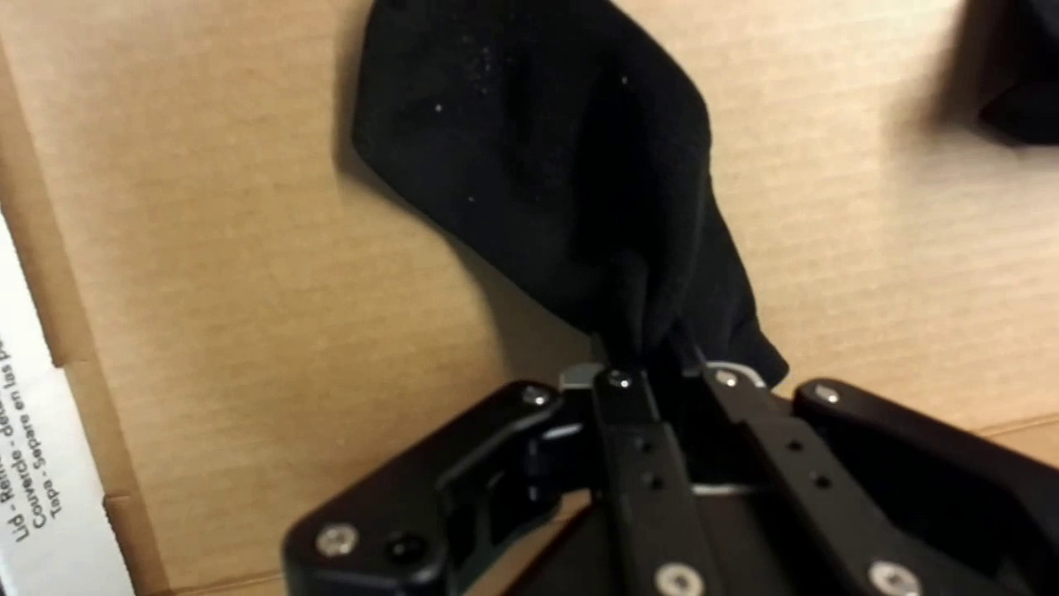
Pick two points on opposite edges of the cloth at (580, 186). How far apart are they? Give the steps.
Physical size ≈ 7.7 cm
Endpoints: (511, 278), (675, 64)
Apparent size = sqrt((675 - 511)^2 + (278 - 64)^2) = 270 px
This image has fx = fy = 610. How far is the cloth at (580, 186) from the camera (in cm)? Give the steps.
Distance = focal length * physical size / apparent size = 610 * 7.7 / 270 = 17.4 cm
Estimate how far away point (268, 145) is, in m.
0.179
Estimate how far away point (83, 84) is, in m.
0.172
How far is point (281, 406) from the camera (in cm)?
19.5
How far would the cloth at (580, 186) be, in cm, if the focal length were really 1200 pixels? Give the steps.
Distance = focal length * physical size / apparent size = 1200 * 7.7 / 270 = 34.2 cm
